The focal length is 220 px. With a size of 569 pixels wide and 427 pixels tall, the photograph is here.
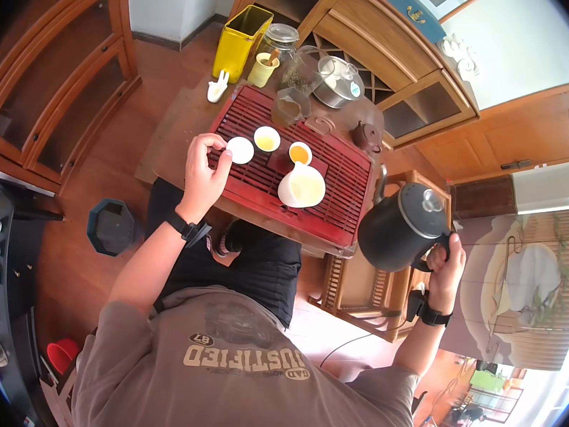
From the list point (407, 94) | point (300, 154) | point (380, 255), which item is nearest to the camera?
point (380, 255)

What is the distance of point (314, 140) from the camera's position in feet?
1.710

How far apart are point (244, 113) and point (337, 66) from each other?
344mm

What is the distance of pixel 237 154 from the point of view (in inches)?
15.50

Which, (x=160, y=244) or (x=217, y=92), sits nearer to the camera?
(x=160, y=244)

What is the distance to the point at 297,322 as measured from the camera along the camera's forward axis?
48.03 inches

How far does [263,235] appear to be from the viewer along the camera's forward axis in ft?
1.992

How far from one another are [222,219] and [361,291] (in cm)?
94.6

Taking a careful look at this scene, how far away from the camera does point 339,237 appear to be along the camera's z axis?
20.68 inches

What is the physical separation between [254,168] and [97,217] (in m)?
0.747

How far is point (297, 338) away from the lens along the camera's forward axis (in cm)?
117.7

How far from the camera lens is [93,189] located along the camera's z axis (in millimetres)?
885

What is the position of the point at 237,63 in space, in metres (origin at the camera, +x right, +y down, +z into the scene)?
(-0.115, -0.361, 0.431)

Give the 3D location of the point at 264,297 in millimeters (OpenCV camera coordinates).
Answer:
(-53, 219, 541)

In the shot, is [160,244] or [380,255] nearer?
[160,244]

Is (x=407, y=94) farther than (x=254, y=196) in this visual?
Yes

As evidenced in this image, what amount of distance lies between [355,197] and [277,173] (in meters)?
0.222

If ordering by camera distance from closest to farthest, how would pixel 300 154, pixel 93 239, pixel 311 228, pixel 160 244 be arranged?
1. pixel 160 244
2. pixel 300 154
3. pixel 311 228
4. pixel 93 239

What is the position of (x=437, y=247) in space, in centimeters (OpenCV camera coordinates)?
(28.0, 6.2, 32.8)

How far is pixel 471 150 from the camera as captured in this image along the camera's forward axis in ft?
4.739

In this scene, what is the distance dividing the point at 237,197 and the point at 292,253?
27.6cm

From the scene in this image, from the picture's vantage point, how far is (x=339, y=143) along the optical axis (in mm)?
545

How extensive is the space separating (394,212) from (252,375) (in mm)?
347
